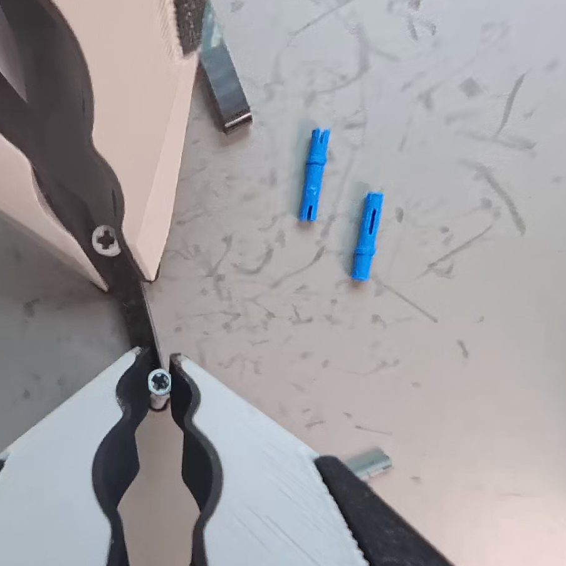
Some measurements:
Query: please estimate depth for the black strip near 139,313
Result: Somewhere near 0.156 meters.
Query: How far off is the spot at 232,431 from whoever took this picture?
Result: I'd say 0.099 meters.
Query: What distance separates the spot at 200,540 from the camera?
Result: The camera is 0.070 meters from the spot at 200,540.
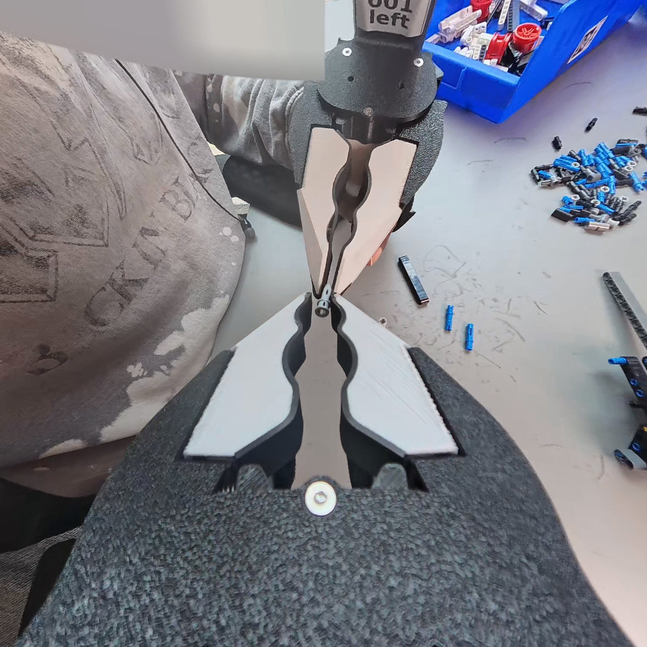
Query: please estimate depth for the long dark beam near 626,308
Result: Somewhere near 0.225 meters.
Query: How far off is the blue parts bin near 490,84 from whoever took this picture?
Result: I'd say 0.295 meters.
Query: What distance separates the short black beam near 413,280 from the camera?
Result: The camera is 0.261 meters from the short black beam near 413,280.
